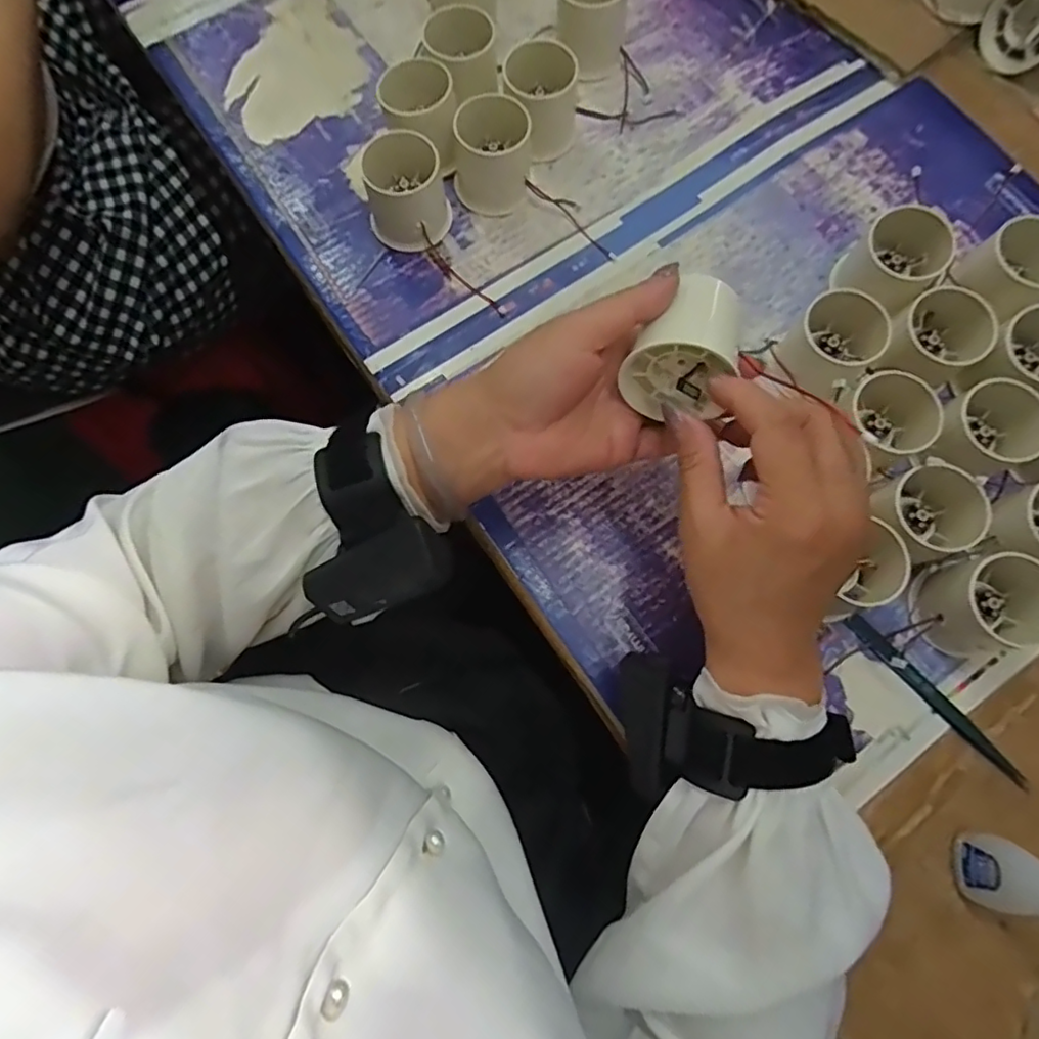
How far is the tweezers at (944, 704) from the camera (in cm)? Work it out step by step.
Edges: (845, 617), (1026, 780)
True span across the view ~ 14.3 cm
Span in the image = sqrt((1026 - 845)**2 + (780 - 617)**2) = 244 px
Focal length ~ 610 px
Distance from the camera = focal length * true span / span in the image = 610 * 14.3 / 244 = 35.8 cm
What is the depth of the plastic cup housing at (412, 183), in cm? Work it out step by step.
Edges: (395, 129), (417, 252)
True span across the view ~ 8.5 cm
Span in the image = sqrt((417 - 395)**2 + (252 - 129)**2) = 125 px
Distance from the camera = focal length * true span / span in the image = 610 * 8.5 / 125 = 41.5 cm
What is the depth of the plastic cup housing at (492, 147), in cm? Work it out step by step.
Edges: (492, 93), (492, 216)
True span across the view ~ 8.5 cm
Span in the image = 216 - 93 = 123 px
Distance from the camera = focal length * true span / span in the image = 610 * 8.5 / 123 = 42.2 cm
